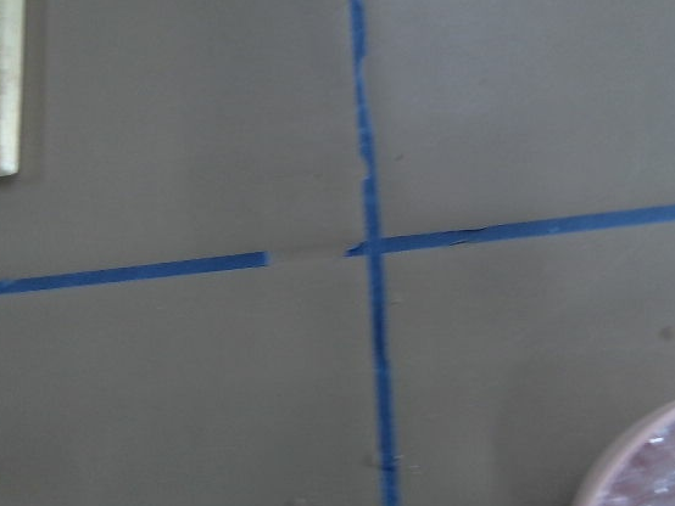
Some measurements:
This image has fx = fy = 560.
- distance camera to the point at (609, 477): 0.243 meters
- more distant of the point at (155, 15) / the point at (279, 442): the point at (155, 15)
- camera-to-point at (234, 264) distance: 0.384 meters
